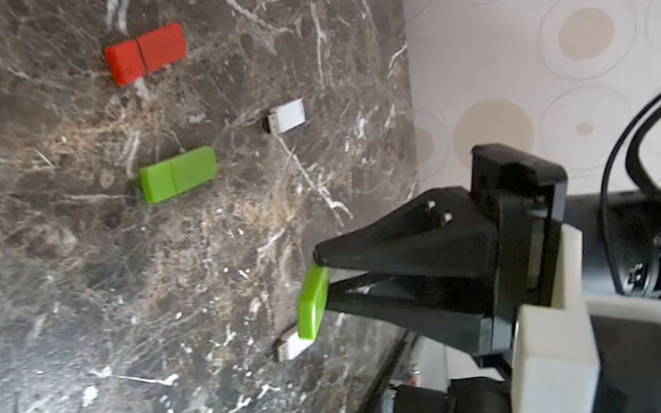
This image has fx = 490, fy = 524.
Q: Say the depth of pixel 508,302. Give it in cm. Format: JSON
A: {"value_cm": 23.4}
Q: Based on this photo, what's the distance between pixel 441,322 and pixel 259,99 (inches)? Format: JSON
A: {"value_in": 7.8}
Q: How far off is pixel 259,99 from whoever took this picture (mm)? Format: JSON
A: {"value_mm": 357}
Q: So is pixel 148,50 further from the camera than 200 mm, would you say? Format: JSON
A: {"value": true}
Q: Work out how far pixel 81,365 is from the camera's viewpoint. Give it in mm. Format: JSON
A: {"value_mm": 207}
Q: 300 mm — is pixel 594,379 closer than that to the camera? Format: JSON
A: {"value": true}
